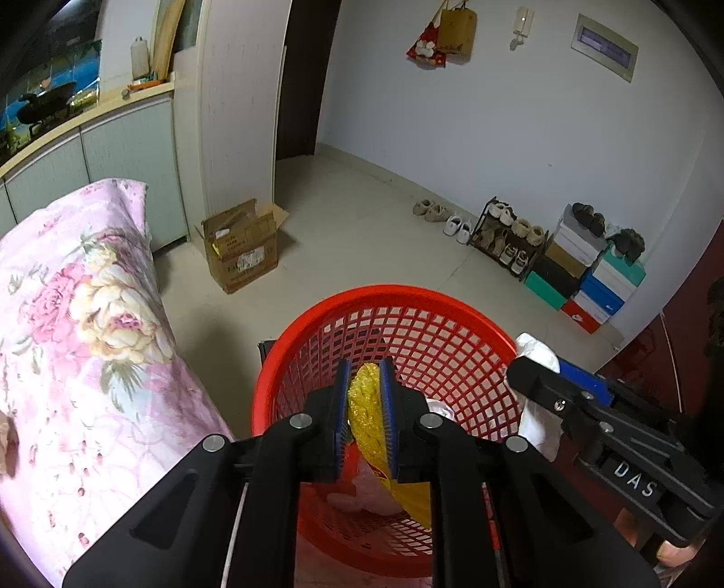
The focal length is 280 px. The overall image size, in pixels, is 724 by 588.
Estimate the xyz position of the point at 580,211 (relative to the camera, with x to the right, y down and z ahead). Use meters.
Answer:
(1.122, -0.455, 1.048)

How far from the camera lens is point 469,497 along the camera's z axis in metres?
0.047

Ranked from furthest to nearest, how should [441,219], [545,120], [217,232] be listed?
1. [441,219]
2. [545,120]
3. [217,232]

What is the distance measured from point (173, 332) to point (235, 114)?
30.95 inches

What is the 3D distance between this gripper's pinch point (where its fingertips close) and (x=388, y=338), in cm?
11.8

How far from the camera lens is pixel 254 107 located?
732 mm

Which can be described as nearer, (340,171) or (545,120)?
(545,120)

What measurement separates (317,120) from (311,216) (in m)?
1.158

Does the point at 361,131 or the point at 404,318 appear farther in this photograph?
the point at 361,131

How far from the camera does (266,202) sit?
1.075 m

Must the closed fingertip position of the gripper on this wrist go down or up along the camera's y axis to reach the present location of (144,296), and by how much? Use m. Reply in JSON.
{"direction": "up", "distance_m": 0.038}

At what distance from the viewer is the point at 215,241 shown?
83.4 centimetres

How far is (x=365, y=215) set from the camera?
154.6 centimetres

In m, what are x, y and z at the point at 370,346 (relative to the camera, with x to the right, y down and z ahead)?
(0.008, 0.040, 0.242)

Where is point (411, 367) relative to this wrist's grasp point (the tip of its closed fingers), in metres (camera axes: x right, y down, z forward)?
(0.050, 0.033, 0.141)

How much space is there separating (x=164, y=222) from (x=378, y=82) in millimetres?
1625

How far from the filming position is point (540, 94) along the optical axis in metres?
0.964

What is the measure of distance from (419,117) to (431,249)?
0.931m

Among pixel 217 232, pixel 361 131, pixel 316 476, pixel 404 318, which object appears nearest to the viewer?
pixel 316 476

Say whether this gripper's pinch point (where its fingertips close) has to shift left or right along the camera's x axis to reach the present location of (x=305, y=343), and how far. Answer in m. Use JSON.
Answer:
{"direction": "left", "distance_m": 0.037}

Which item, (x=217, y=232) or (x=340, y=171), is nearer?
(x=217, y=232)

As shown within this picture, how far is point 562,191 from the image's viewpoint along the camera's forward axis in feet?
3.937

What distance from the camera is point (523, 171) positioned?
1.307 meters

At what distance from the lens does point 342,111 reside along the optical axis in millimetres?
1809

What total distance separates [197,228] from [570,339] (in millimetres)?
1927

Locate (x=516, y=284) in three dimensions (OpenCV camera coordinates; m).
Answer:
(0.882, -0.093, 1.410)

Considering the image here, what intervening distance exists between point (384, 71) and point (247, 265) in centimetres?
160.9
